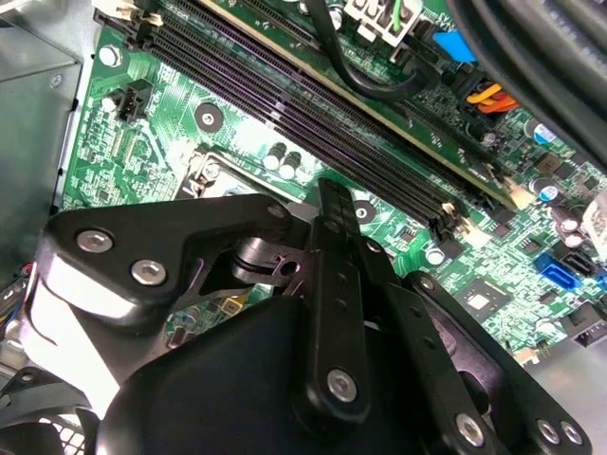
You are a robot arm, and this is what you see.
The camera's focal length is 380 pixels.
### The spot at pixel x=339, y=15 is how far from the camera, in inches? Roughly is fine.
Around 5 inches.

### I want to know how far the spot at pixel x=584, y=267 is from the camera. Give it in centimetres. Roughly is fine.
Its depth is about 15 centimetres.

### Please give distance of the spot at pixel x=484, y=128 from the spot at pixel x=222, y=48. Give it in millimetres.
Around 97 millimetres.

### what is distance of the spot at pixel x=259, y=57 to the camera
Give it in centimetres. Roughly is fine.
It's 13 centimetres away.

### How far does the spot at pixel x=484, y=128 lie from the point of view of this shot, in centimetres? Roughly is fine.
Around 13 centimetres.

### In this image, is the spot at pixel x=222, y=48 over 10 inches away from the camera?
no

